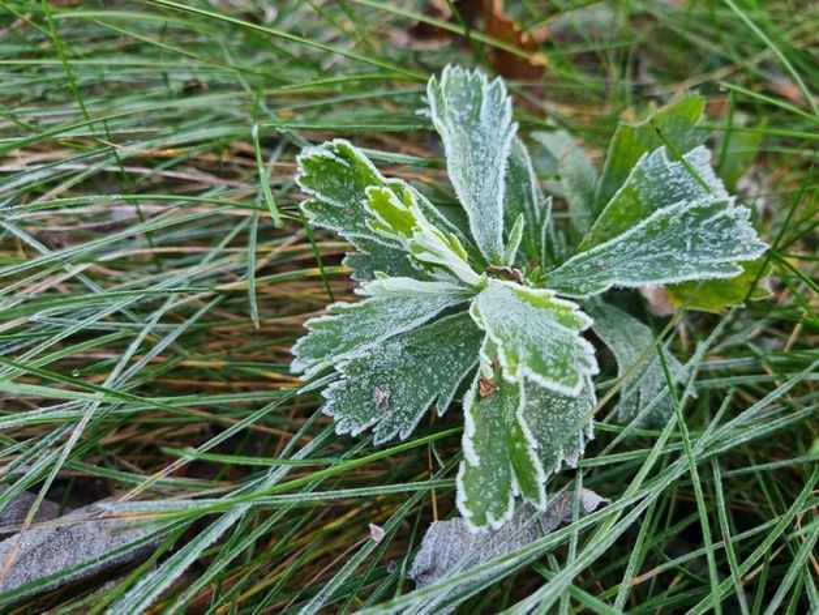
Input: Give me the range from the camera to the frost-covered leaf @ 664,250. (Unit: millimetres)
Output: 305mm
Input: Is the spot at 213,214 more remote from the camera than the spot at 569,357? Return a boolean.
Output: true
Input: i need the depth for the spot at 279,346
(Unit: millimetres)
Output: 347mm
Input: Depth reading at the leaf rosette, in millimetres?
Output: 296mm
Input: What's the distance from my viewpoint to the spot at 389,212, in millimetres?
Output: 289mm
